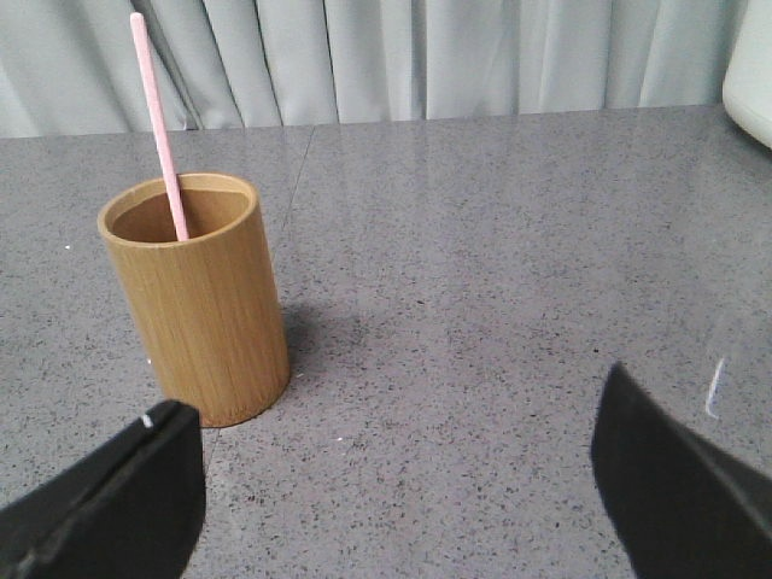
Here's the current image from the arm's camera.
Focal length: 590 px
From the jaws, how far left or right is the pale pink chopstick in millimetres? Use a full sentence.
Lining my fingers up with the pale pink chopstick takes a sideways move of 136 mm left.

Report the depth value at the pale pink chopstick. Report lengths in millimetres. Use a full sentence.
Looking through the camera, the pale pink chopstick is about 323 mm away.

